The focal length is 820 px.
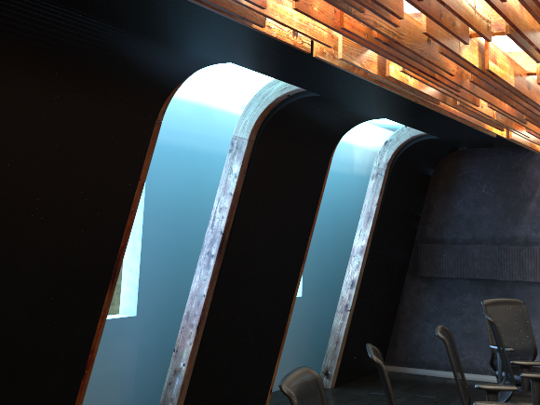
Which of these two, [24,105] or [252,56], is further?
[252,56]

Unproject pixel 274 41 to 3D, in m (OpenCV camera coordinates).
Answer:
(0.02, -1.02, 5.17)

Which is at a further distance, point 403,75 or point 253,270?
point 253,270

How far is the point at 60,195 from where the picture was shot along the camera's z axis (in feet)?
18.4

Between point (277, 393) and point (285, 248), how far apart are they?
242cm

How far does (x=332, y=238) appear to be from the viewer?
38.3 feet

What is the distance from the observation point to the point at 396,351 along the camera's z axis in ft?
38.9

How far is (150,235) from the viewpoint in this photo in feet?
26.7

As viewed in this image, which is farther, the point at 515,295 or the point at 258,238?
the point at 515,295

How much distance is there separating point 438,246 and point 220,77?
4295mm

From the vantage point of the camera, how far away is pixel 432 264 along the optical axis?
11.6 metres

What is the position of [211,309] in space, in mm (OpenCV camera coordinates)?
(-512, 932, 7629)

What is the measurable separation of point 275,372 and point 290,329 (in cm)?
152

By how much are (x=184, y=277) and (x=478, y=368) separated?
15.4 ft

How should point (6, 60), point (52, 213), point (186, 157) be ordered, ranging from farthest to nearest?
point (186, 157)
point (52, 213)
point (6, 60)

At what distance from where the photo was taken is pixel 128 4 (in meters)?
4.44

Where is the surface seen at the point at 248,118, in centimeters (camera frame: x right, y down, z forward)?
(-20, -75, 741)

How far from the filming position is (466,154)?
11.4m

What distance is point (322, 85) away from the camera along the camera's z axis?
6.66 m

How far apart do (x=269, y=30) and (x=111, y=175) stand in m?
1.99

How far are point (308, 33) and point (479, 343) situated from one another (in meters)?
7.78

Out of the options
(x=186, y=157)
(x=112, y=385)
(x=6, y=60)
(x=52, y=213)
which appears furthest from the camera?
(x=186, y=157)

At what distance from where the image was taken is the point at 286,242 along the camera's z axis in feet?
27.8
